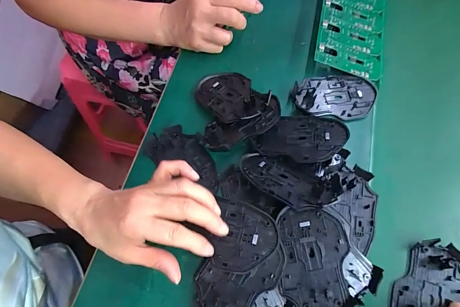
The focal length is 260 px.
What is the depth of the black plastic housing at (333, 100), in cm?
36.9
